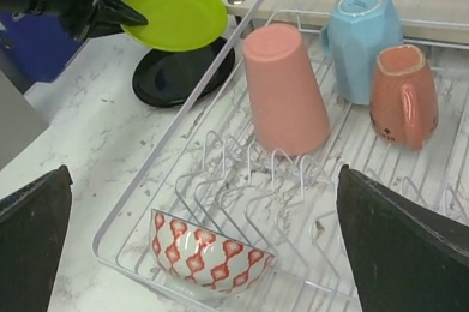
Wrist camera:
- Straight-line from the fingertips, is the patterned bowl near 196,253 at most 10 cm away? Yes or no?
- No
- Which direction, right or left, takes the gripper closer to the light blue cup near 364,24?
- Right
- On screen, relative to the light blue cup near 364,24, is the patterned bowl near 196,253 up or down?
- Down
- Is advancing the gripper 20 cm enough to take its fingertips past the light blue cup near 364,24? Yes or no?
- No
